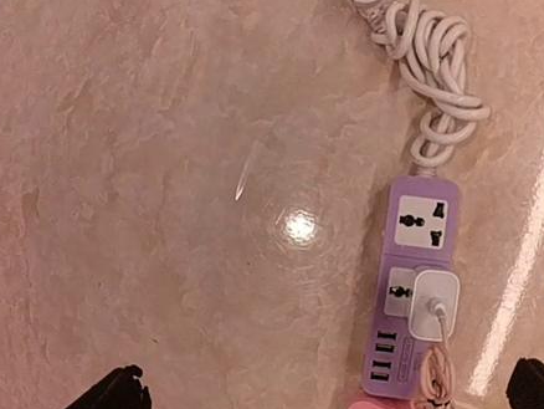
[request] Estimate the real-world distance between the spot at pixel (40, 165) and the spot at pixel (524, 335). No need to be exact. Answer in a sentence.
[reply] The distance from the spot at pixel (40, 165) to the spot at pixel (524, 335) is 47 centimeters.
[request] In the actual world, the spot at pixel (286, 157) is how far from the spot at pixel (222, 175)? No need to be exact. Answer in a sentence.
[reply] The distance of the spot at pixel (286, 157) from the spot at pixel (222, 175) is about 5 centimeters.
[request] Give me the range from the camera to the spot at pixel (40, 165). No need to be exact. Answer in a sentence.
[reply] The camera is separated from the spot at pixel (40, 165) by 41 centimeters.
